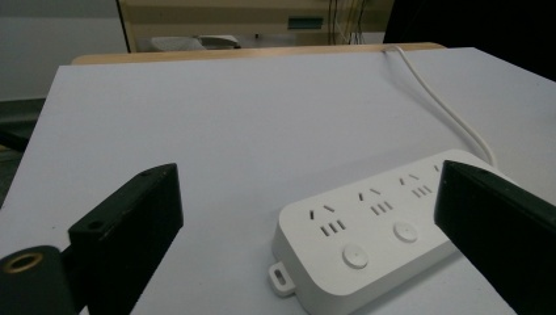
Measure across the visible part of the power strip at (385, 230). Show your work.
Physical span ≈ 7.4 cm
Opposite edges: (368, 178), (403, 281)
Span in the image = √((403 − 368)² + (281 − 178)²) = 109 px
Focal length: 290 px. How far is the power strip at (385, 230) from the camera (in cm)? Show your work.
Distance = focal length × physical span / span in the image = 290 × 7.4 / 109 = 19.7 cm
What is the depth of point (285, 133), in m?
0.31
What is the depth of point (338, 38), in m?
1.67
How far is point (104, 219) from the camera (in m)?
0.06
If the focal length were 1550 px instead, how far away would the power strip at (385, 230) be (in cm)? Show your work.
Distance = focal length × physical span / span in the image = 1550 × 7.4 / 109 = 105.2 cm
